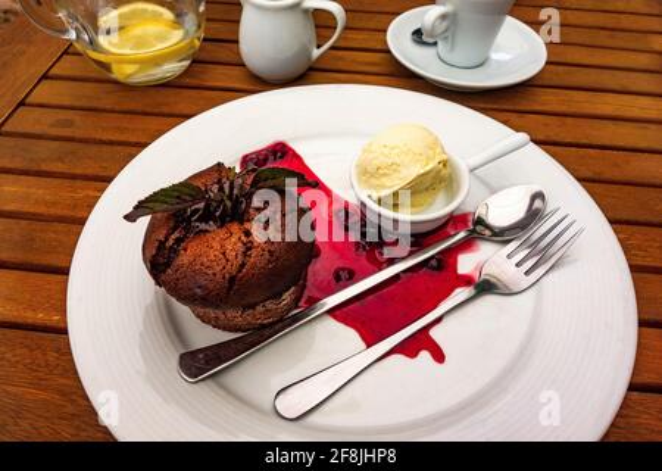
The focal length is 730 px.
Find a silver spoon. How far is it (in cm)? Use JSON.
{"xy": [486, 224], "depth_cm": 38.4}
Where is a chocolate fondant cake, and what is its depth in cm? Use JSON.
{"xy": [222, 250], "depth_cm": 32.8}
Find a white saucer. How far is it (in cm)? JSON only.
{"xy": [489, 75], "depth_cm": 47.8}
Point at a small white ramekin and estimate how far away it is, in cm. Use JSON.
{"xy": [442, 200], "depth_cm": 40.7}
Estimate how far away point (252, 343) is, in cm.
33.3
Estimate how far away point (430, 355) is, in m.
0.337
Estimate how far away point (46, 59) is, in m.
0.480
